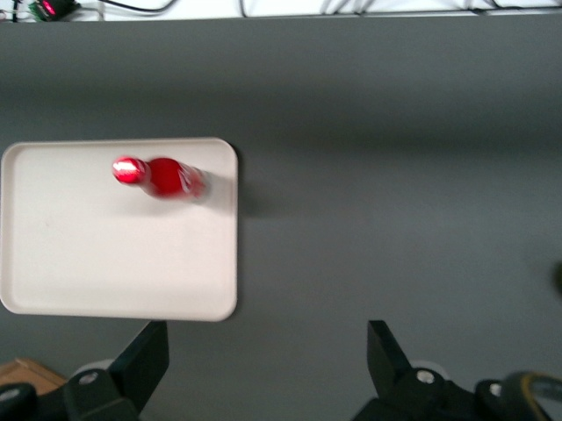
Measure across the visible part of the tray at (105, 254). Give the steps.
Real size ≈ 27.2 cm
Edges: (118, 140), (118, 317)
Size in the image = 317 - 140 = 177 px
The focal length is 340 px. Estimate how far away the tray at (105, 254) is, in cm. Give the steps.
Distance = focal length * real size / size in the image = 340 * 27.2 / 177 = 52.2 cm
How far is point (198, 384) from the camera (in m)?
0.506
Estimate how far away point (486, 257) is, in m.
0.474
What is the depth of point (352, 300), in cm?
48.8
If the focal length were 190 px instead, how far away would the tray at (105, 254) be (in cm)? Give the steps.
Distance = focal length * real size / size in the image = 190 * 27.2 / 177 = 29.2 cm
